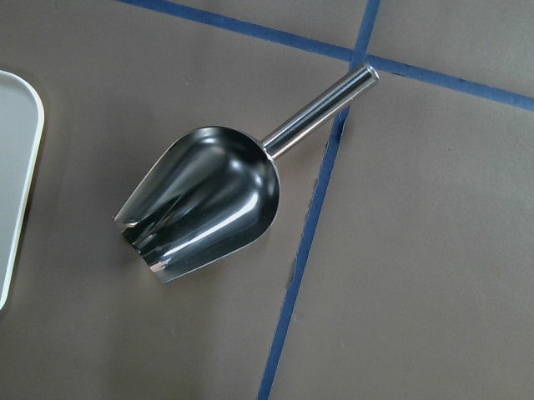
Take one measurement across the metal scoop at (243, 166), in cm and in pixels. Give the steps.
True size: about 24.0 cm
Endpoints: (139, 252), (369, 65)
Size in pixels = sqrt((369 - 139)^2 + (252 - 65)^2) = 296 px
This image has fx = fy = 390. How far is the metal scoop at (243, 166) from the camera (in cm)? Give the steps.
Depth = focal length * true size / size in pixels = 390 * 24.0 / 296 = 31.6 cm
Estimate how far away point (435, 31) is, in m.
0.319
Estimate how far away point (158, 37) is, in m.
0.324
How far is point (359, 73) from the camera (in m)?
0.270
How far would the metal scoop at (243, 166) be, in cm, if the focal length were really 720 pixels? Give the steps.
Depth = focal length * true size / size in pixels = 720 * 24.0 / 296 = 58.4 cm
